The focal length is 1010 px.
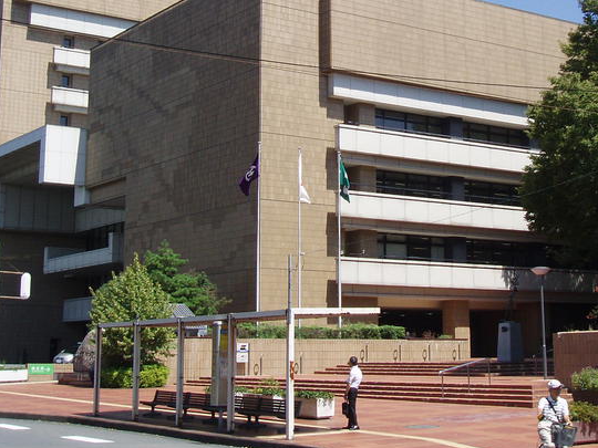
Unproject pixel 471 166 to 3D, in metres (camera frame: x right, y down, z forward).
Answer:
(9.06, -3.02, 52.65)

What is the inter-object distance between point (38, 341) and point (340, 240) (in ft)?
97.3

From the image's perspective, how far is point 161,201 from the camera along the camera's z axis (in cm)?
5410

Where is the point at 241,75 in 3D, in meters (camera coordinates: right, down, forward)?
(-2.74, -7.13, 48.31)

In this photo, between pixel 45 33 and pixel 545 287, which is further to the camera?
pixel 45 33

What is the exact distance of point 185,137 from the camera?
52.5 m

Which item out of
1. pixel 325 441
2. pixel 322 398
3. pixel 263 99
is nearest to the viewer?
pixel 325 441

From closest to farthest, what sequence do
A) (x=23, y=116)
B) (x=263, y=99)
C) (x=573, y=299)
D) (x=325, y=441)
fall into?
(x=325, y=441) → (x=263, y=99) → (x=573, y=299) → (x=23, y=116)

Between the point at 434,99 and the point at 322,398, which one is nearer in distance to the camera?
the point at 322,398

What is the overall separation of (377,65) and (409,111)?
140 inches

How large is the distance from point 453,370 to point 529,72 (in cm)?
2429

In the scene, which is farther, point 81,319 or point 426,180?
point 81,319

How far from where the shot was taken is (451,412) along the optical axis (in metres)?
28.0

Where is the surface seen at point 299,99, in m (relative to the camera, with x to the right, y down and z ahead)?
(0.02, -5.96, 47.82)

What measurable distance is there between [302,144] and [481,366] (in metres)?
14.4

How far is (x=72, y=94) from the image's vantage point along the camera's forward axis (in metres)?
69.3

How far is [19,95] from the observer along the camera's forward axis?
67.8 meters

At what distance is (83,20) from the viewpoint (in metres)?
70.0

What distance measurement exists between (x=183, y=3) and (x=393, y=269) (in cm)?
1819

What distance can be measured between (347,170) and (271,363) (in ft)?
37.5

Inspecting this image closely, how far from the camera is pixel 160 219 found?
54139 millimetres

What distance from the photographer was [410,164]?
5131 centimetres

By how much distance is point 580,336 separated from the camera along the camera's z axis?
28.4m
